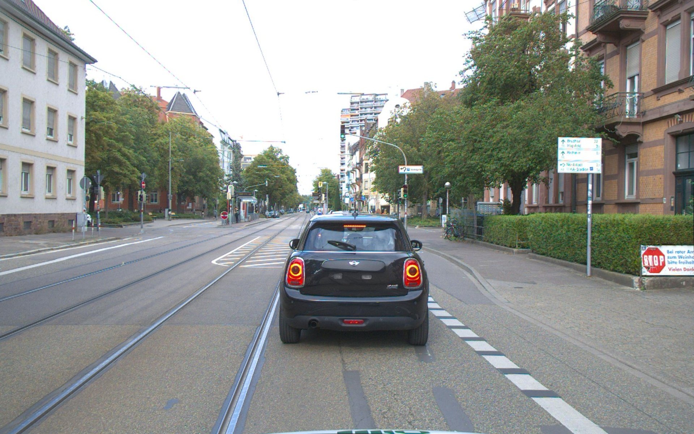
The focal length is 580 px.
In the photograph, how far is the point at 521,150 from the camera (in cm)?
2030

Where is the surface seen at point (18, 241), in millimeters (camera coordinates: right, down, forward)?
(-14329, 1138, 25001)

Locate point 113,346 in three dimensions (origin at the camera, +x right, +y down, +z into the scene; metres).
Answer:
(-2.70, 1.43, 6.58)

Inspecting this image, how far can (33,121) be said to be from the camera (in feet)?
97.5

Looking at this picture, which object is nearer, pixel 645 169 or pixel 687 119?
pixel 687 119

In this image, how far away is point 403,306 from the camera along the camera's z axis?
6.17m

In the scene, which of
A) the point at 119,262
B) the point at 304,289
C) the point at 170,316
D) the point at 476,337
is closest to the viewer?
the point at 304,289

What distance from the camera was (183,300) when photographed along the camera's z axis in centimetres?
997

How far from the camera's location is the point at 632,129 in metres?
21.1

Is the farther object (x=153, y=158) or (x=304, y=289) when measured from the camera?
(x=153, y=158)

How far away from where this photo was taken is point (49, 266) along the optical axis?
15.6 m

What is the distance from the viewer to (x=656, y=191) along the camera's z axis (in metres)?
20.5

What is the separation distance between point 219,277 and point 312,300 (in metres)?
7.77

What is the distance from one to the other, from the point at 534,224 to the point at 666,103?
7.15m

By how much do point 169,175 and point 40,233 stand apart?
45.0 meters

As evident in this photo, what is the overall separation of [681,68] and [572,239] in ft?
29.0

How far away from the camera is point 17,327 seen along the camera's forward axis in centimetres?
760

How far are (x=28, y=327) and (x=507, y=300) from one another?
7528mm

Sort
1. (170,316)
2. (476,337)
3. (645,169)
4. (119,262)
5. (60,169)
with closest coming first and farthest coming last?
(476,337) < (170,316) < (119,262) < (645,169) < (60,169)

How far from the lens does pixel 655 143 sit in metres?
20.5

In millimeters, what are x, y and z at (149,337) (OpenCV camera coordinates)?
(-2540, 1474, 7304)

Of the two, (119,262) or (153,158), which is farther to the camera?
(153,158)

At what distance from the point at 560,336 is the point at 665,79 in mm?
16205
